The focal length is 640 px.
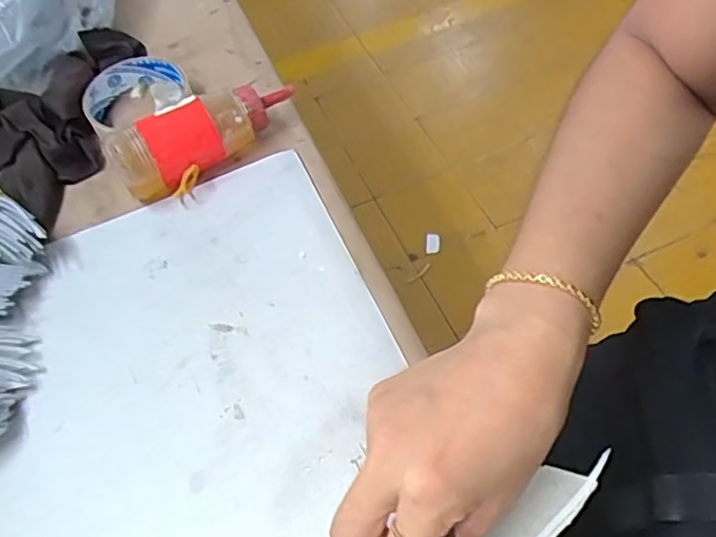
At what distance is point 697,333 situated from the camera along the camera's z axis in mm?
373

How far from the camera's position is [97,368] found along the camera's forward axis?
1.295 feet

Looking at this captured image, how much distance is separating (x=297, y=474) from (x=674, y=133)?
0.882 feet

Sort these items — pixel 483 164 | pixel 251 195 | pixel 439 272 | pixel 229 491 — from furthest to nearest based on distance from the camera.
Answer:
1. pixel 483 164
2. pixel 439 272
3. pixel 251 195
4. pixel 229 491

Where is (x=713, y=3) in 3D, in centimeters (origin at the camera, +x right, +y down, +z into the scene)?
(15.9, -11.9, 28.9)

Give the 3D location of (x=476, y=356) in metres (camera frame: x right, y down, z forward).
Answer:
(0.052, 0.039, 0.285)

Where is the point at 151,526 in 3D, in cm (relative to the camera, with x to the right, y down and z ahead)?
(-10.7, 13.3, 33.3)

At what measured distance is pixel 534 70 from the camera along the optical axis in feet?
5.567

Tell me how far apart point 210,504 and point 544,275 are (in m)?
0.206

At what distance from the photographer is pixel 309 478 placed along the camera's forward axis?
0.339 metres

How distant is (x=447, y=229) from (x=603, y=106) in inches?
41.34

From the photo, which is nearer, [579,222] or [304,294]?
[579,222]

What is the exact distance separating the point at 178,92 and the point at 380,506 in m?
0.387

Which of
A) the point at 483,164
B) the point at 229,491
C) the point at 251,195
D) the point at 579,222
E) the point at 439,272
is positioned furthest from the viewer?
the point at 483,164

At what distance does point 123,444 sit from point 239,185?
19.6 cm

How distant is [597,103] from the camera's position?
347mm

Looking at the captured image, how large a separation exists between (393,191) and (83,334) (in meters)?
1.105

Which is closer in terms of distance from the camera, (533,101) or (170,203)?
(170,203)

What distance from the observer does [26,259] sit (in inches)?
16.68

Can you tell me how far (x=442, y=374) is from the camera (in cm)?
28.5

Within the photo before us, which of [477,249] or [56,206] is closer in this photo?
[56,206]

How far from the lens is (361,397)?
362mm

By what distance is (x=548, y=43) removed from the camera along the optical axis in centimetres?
175.9
